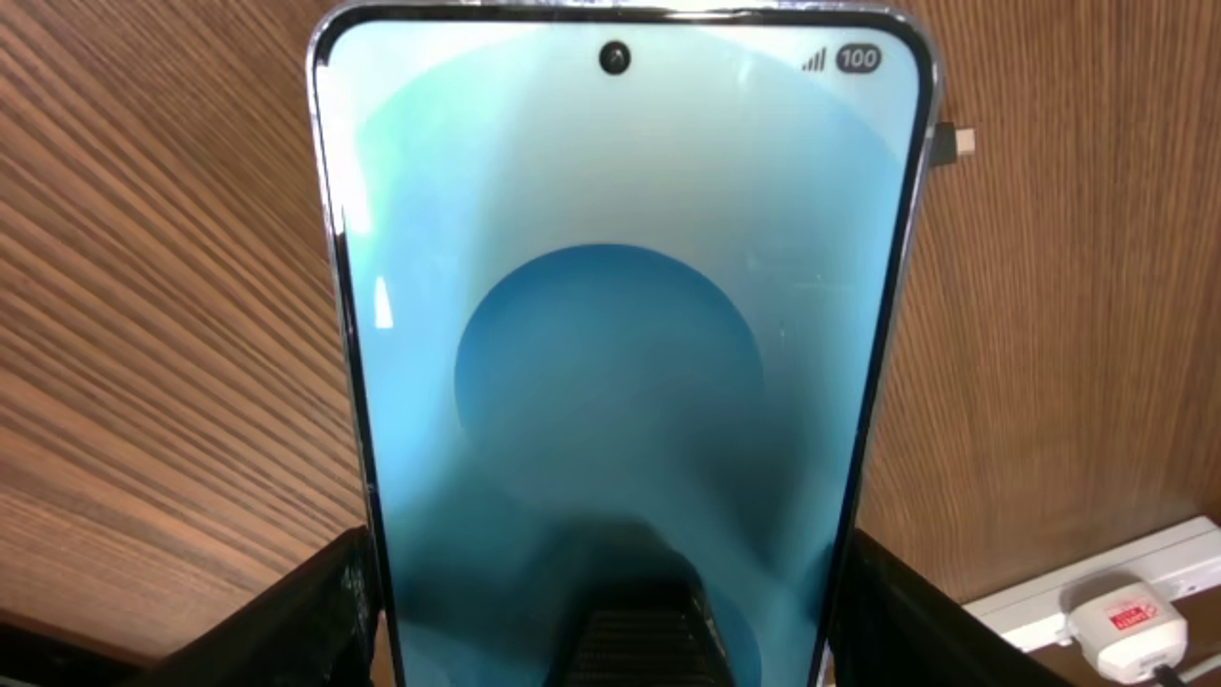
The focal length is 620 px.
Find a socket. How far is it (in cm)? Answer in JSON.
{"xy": [1172, 560], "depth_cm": 36.6}
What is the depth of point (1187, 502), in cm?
36.0
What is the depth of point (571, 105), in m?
0.065
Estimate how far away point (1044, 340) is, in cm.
25.2
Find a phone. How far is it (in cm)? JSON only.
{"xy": [620, 178], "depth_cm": 6.7}
